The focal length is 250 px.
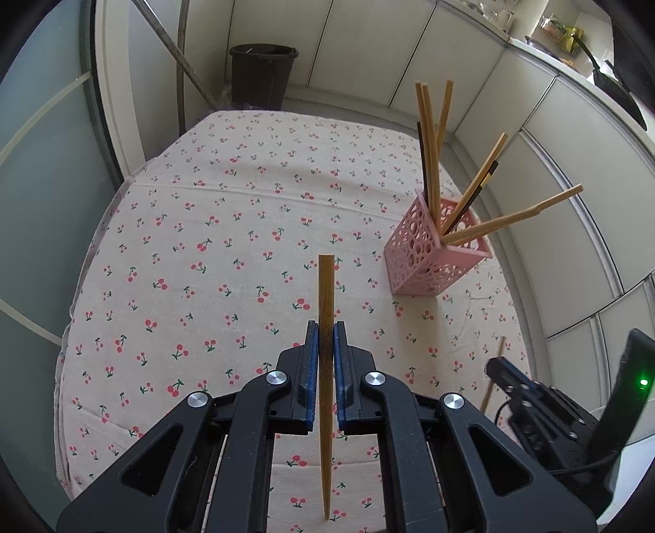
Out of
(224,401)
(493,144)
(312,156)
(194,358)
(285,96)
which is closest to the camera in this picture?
(224,401)

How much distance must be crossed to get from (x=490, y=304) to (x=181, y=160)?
52.4cm

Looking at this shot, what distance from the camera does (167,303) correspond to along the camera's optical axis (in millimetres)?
217

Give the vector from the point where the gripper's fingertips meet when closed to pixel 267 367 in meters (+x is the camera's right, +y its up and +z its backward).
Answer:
(-0.054, -0.057, -0.085)

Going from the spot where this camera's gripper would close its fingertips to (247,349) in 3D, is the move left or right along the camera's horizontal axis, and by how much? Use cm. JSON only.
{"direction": "left", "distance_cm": 7.4}

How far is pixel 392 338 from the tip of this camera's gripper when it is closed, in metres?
0.154

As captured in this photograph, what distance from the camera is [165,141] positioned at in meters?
0.560

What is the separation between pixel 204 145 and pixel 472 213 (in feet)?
1.319

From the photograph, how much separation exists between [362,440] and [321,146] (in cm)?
42.1

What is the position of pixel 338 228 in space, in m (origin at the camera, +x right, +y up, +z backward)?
(0.014, 0.050, -0.319)

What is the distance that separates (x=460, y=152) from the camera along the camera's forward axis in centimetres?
110.8

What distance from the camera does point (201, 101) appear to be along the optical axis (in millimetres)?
688

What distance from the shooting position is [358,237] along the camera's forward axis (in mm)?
320

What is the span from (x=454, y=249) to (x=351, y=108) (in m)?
1.149

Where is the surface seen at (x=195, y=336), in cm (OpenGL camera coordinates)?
(-12.5, -6.5, -21.1)

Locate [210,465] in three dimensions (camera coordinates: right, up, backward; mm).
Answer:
(-31, -53, -47)

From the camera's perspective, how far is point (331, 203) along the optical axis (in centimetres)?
33.8

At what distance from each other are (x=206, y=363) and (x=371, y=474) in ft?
0.624

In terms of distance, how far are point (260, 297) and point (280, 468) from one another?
0.557ft

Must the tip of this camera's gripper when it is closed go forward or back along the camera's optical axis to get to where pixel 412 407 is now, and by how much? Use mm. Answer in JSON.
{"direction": "back", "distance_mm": 70}

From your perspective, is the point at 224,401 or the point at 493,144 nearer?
the point at 224,401

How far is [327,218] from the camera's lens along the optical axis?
12.73 inches

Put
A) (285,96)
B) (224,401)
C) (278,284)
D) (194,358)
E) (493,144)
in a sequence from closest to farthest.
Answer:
(224,401), (194,358), (278,284), (493,144), (285,96)

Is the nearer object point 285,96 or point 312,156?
point 312,156

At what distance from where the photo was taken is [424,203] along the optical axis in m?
0.230

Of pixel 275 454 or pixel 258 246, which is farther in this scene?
pixel 258 246

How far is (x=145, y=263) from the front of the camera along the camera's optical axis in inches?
9.04
